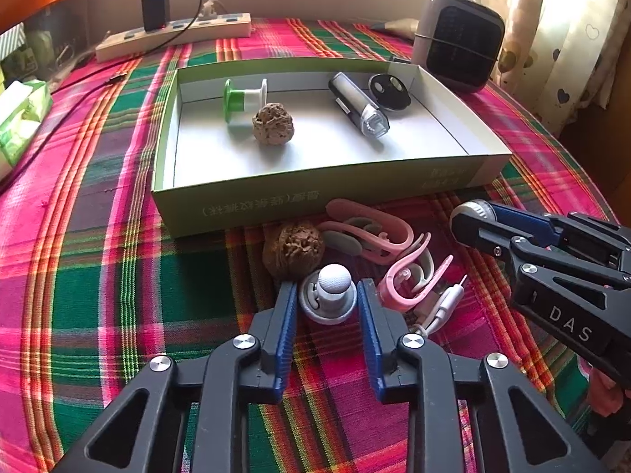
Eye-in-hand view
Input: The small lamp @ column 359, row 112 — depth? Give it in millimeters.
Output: I'd estimate 198 millimeters.
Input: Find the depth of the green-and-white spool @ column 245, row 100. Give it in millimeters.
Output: 182 millimeters.
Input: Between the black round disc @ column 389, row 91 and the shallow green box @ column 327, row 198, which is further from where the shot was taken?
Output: It would be the black round disc.
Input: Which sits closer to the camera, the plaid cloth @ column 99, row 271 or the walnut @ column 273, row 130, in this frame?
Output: I'd say the plaid cloth.
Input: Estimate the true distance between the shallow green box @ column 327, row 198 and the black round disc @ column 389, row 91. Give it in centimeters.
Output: About 15.2 centimeters, straight-line.
